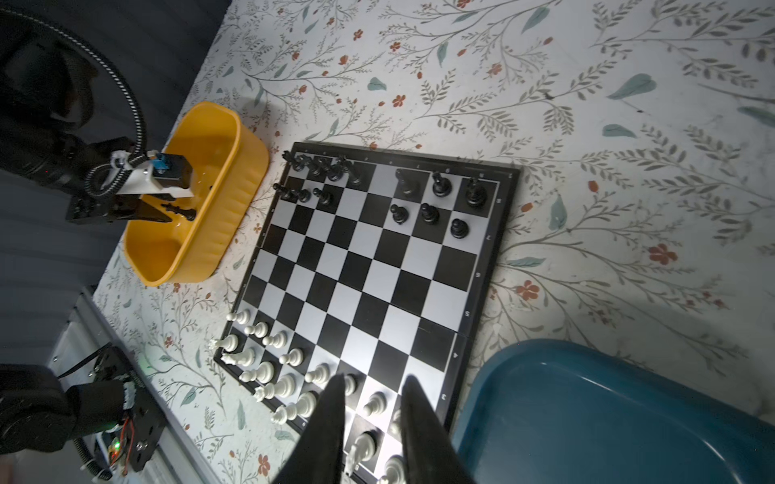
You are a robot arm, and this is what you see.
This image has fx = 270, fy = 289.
For the fingertips to be even with the board near (369, 288), the arm must advance 15.7 cm.
Moving straight along its axis, the tool tip reaches the level of the yellow tray near (160, 263) after 28.6 cm.
The glossy black plastic pawn near (429, 212) sits 24.5 cm from the camera.
With respect to the gripper tips, the lateral displacement of the glossy black plastic pawn near (429, 212) is 5.2 cm right.
Relative to the gripper, the yellow tray near (160, 263) is on the left.
